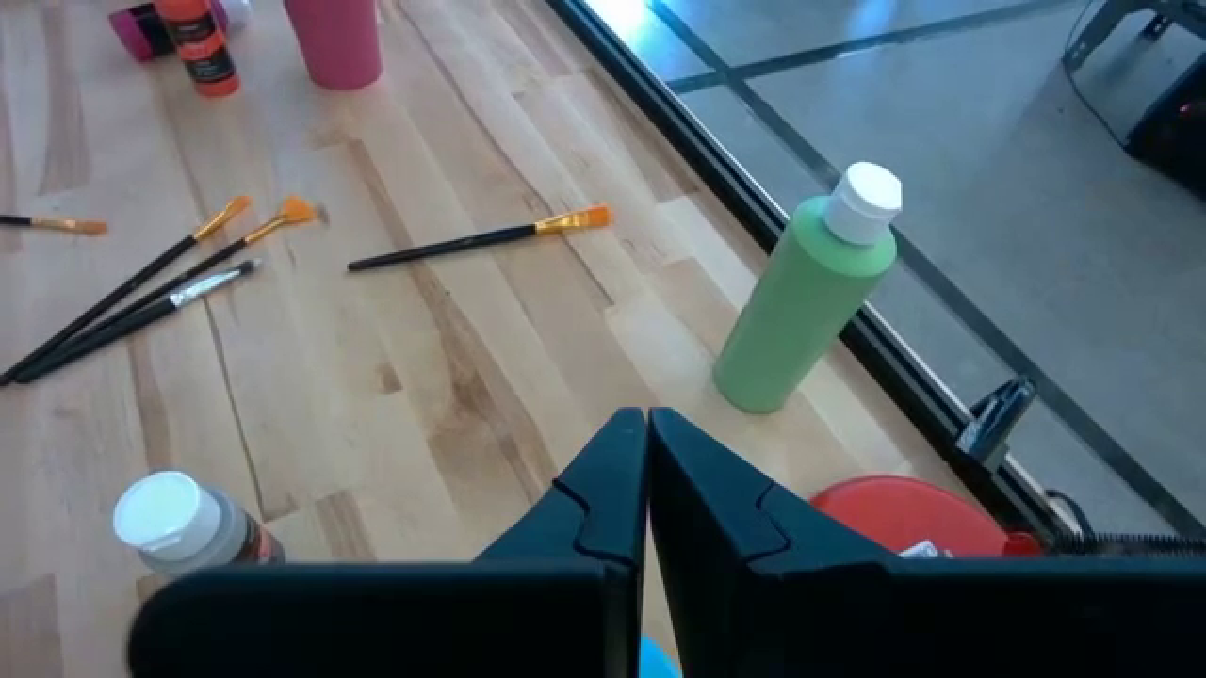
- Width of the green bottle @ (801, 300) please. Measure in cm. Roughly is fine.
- Somewhere near 5 centimeters.
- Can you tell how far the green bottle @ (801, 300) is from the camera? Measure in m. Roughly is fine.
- The green bottle @ (801, 300) sits about 0.29 meters away.
